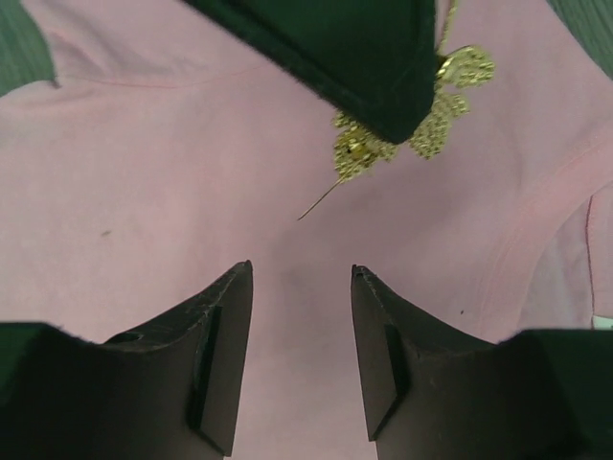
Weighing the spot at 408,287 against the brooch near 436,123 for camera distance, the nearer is the brooch near 436,123.
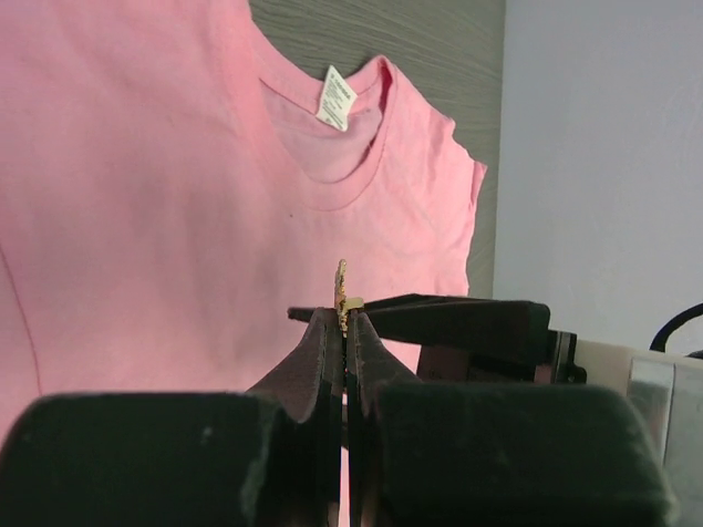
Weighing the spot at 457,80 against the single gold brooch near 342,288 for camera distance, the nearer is the single gold brooch near 342,288.
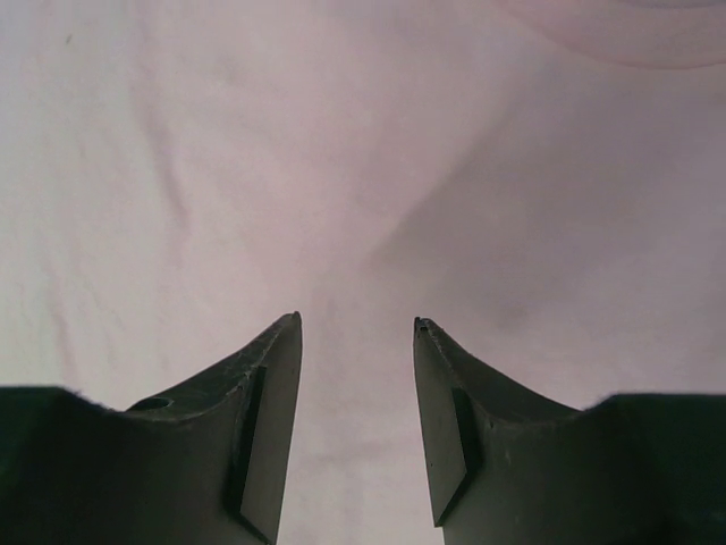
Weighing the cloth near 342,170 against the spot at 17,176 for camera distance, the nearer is the cloth near 342,170.
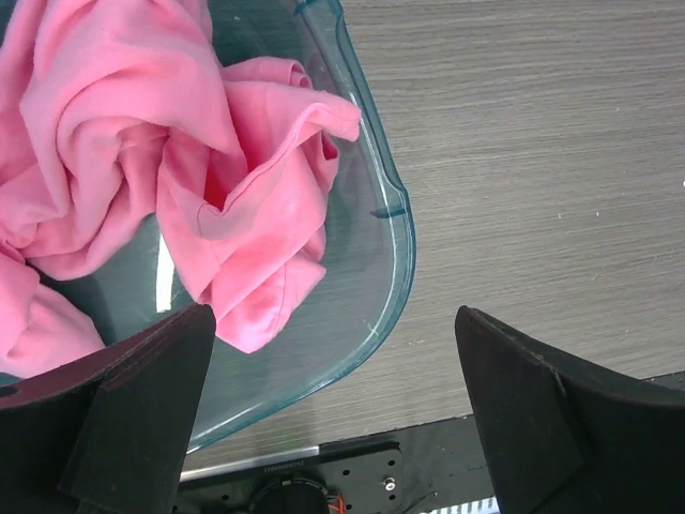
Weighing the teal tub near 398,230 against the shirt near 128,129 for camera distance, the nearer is the shirt.
